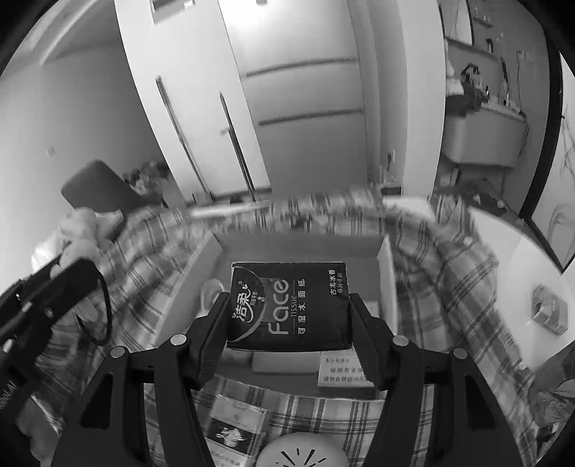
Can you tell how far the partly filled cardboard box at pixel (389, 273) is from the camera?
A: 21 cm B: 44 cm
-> A
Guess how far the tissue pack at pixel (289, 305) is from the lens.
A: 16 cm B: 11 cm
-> B
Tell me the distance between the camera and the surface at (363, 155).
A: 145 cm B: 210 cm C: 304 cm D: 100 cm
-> D
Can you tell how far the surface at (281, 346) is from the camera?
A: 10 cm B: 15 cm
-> A
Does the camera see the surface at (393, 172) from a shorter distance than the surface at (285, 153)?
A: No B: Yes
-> A
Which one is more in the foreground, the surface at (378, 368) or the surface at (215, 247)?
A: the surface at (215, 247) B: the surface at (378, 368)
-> B
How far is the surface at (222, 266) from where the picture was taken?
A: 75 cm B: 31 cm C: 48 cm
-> B
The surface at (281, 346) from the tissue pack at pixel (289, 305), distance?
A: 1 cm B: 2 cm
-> B
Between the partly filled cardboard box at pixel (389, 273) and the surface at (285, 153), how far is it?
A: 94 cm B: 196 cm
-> A
